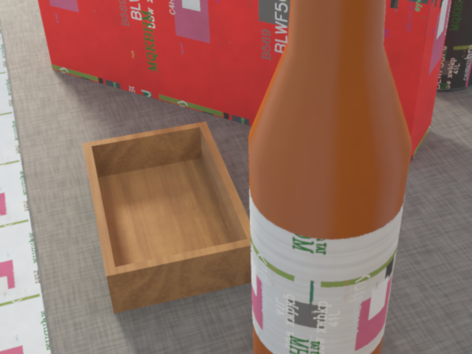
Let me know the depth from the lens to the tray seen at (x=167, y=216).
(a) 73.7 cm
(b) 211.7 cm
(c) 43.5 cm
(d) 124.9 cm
c
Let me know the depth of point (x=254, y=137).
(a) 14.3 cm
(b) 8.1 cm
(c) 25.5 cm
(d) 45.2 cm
c
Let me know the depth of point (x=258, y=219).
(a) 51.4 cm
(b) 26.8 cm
b
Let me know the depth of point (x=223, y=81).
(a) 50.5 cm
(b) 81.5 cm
a
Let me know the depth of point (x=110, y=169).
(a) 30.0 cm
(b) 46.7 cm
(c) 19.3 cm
b
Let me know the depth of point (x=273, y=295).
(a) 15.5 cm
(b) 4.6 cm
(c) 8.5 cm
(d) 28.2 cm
d
